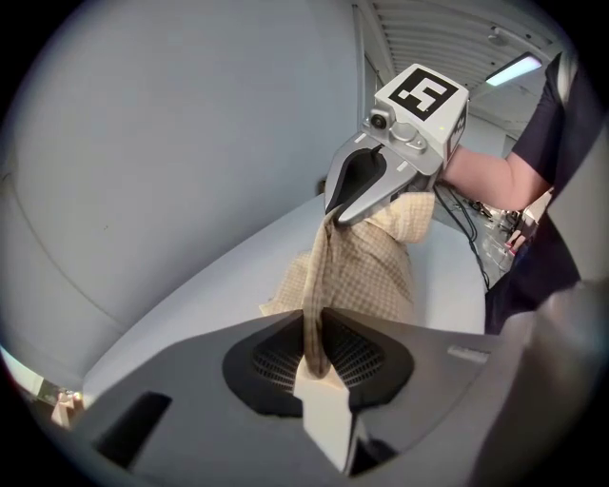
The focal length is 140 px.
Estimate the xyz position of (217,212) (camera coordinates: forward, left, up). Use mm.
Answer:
(377, 266, 86)

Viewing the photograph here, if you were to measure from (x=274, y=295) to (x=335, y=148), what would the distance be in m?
1.005

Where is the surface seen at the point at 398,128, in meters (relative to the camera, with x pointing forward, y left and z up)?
(0.111, -0.094, 0.117)

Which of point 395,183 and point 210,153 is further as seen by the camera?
point 210,153

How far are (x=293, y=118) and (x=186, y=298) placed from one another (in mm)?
738

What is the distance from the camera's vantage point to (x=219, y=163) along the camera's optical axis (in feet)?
1.095

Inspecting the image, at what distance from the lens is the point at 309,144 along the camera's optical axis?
0.646 meters

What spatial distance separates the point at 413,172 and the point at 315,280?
140mm

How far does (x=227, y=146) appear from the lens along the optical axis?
13.19 inches

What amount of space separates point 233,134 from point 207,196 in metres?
0.197

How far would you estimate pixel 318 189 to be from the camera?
843mm

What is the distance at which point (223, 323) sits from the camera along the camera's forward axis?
0.227 m

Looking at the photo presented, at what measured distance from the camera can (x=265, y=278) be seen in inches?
11.84

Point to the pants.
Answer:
[327, 285]

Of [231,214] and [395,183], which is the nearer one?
[395,183]

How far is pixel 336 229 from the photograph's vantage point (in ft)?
0.515

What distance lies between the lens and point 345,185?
16.7 cm

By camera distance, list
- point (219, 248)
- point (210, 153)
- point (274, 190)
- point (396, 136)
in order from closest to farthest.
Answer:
point (396, 136), point (210, 153), point (219, 248), point (274, 190)
